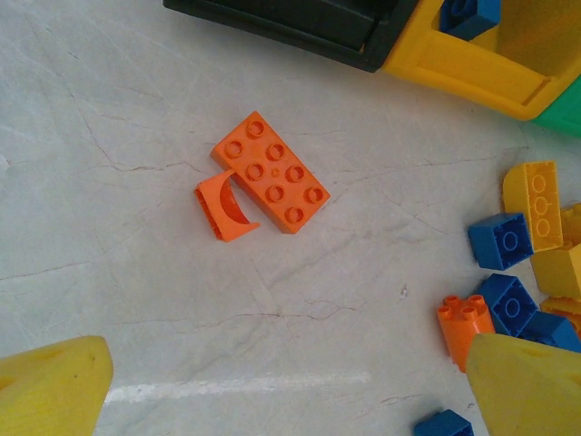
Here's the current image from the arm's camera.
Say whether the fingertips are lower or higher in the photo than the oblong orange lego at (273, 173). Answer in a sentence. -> In the photo, the fingertips appear lower than the oblong orange lego at (273, 173).
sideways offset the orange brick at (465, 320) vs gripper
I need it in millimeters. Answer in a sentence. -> Laterally, the orange brick at (465, 320) lies away from the gripper tips by 113 mm right.
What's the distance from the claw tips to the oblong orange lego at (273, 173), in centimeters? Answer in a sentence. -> The oblong orange lego at (273, 173) sits 11.5 cm from the gripper's fingertips.
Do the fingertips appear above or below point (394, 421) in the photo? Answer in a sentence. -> The fingertips appear above point (394, 421) in the photo.
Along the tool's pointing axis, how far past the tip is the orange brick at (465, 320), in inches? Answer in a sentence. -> Only counting the approach direction, the orange brick at (465, 320) is forward of the fingertip plane by 4.1 in.
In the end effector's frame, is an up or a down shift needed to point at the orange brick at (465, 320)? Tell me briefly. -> The gripper should go down.
